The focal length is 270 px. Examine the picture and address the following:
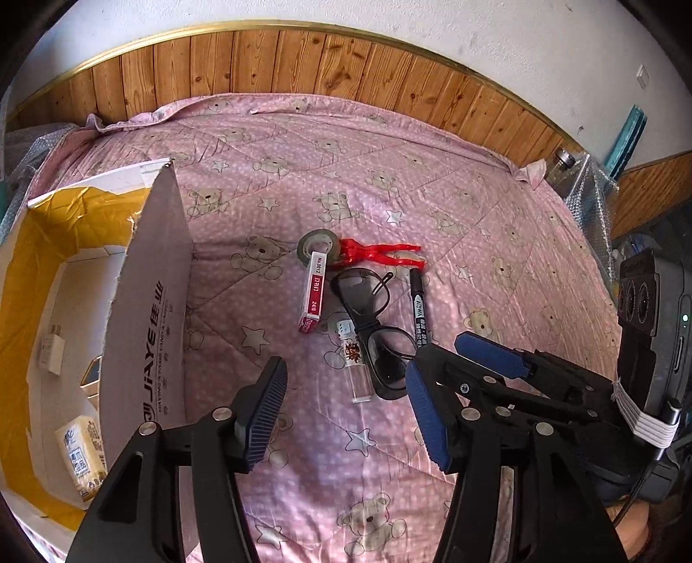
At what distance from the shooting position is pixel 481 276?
0.354 metres

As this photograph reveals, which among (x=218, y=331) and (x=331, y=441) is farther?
(x=218, y=331)

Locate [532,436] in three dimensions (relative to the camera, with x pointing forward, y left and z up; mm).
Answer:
(61, -60, -46)

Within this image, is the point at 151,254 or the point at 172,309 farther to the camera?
the point at 172,309

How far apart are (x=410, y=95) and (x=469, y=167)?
0.229 m

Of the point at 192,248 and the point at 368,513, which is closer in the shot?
the point at 368,513

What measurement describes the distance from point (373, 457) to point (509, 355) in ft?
0.474

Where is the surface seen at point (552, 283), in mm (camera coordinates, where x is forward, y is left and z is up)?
(403, -402, 20)

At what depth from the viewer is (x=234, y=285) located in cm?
26.2

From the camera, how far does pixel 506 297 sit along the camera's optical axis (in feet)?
1.138

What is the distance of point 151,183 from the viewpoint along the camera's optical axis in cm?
18.3

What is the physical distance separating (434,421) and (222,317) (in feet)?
0.736

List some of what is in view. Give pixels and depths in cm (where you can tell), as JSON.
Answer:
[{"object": "clear vial", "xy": [357, 368]}, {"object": "white charger", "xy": [52, 355]}, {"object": "wooden headboard", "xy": [303, 65]}, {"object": "black marker", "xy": [418, 308], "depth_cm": 28.6}, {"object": "tape roll", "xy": [318, 247]}, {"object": "yellow packet", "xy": [82, 459]}]

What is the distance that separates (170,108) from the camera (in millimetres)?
371

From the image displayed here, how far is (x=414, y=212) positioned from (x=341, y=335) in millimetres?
235

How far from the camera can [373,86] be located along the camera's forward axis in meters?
0.448

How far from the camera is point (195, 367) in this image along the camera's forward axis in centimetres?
21.0

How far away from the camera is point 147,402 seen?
4.79 inches
